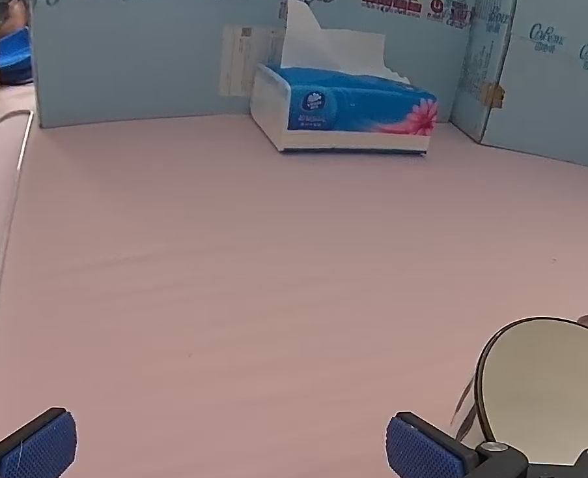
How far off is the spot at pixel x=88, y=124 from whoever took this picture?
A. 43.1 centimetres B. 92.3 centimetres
A. 43.1 centimetres
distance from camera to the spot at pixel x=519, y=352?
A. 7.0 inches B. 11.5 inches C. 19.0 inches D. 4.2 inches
A. 7.0 inches
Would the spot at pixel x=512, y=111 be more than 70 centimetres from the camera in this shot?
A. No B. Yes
A. No
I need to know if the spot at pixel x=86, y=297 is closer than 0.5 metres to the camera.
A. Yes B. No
A. Yes
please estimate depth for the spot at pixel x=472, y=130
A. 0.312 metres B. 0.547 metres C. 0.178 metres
B. 0.547 metres
